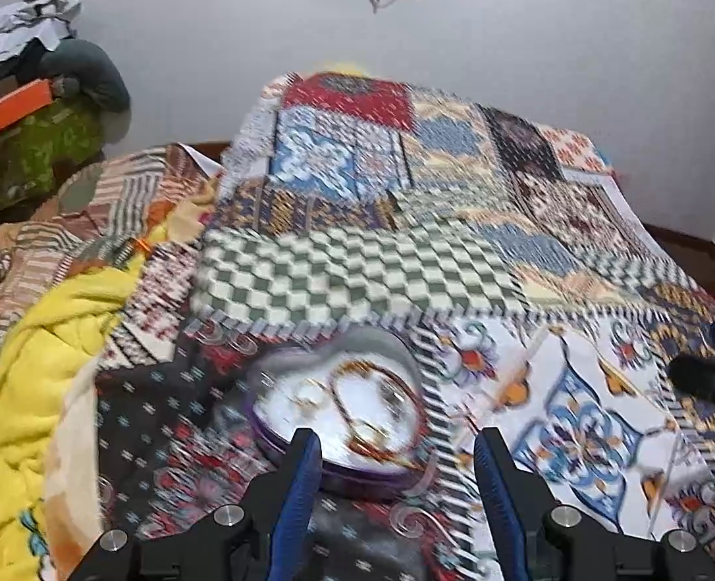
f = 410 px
The distance from the camera to the point at <441, 58> is 1274 mm.
The direct distance between the point at <672, 354> and the point at <421, 538> works out to 266 mm.
The point at <401, 435> sits 194 mm from the camera.
